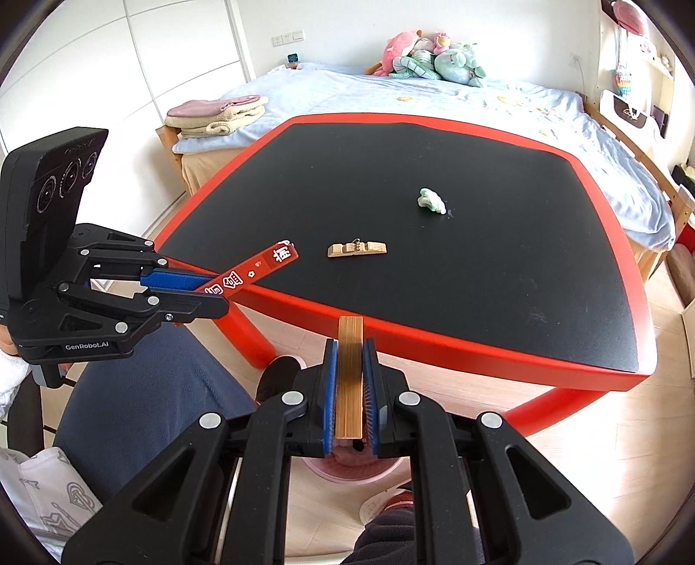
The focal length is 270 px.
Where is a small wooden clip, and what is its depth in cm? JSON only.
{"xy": [355, 248], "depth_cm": 26.4}
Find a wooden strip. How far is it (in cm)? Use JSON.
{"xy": [348, 379], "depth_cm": 11.4}
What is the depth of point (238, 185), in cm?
40.5
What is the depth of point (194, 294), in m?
0.14
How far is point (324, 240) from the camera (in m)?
0.29
